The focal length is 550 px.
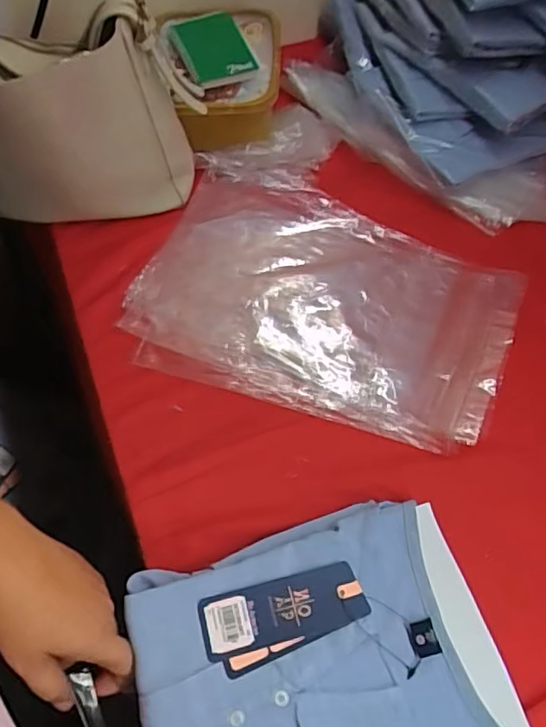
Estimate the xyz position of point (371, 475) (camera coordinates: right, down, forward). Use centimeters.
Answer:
(9.4, 10.6, 52.3)

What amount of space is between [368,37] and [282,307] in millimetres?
430

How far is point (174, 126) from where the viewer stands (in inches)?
24.07

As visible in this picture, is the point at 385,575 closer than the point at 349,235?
Yes

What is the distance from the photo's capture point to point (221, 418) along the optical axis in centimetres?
54.1

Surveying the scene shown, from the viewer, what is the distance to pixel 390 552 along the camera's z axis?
1.512 feet

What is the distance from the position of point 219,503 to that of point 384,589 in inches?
6.24

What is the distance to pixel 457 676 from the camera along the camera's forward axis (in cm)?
41.9

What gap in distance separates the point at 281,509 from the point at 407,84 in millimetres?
557

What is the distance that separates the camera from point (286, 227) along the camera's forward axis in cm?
65.9

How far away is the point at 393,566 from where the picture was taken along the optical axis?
455 millimetres

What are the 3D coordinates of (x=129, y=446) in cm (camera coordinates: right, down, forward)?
(-13.7, 7.9, 52.5)

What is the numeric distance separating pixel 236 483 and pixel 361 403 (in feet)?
0.49

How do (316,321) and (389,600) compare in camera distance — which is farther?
(316,321)

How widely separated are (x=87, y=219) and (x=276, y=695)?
0.52 metres

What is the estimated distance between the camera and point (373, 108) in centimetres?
68.6

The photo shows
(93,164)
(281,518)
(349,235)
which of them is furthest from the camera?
(349,235)

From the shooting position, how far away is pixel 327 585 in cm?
44.3

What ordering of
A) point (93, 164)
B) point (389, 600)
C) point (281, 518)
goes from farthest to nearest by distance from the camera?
point (93, 164), point (281, 518), point (389, 600)

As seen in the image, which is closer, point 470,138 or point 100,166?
point 100,166

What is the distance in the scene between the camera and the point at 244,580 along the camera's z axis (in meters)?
0.44

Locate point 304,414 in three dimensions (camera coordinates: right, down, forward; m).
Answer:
(0.031, 0.050, 0.546)

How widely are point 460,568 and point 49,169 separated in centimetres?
54.2
